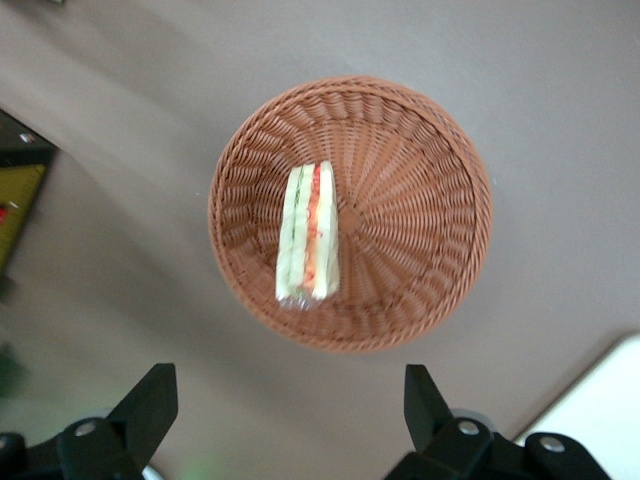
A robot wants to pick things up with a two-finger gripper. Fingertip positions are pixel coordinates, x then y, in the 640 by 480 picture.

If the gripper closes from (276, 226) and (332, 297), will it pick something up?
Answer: No

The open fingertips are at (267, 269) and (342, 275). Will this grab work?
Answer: Yes

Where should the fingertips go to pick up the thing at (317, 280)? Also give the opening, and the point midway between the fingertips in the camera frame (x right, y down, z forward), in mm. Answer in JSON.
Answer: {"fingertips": [[269, 253], [340, 249]], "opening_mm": 69, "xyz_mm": [-17, 7, 374]}

